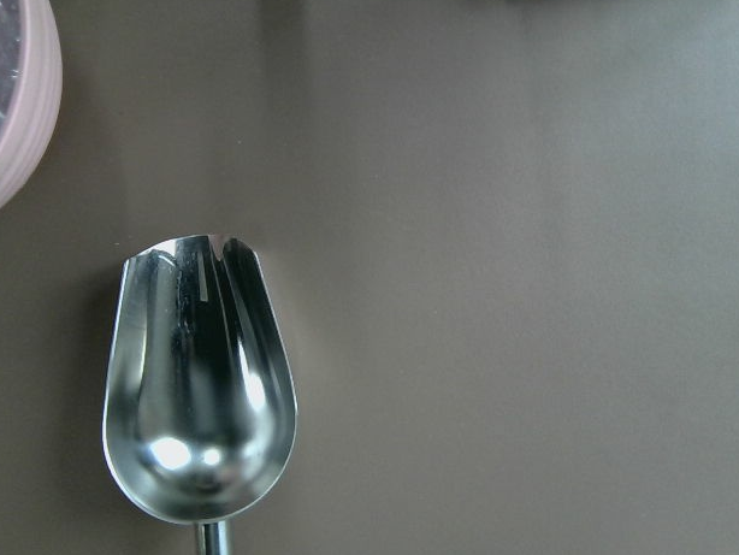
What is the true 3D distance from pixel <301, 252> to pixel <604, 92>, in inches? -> 7.9
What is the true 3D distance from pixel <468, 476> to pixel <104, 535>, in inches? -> 8.4
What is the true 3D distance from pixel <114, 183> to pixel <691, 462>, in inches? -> 14.9
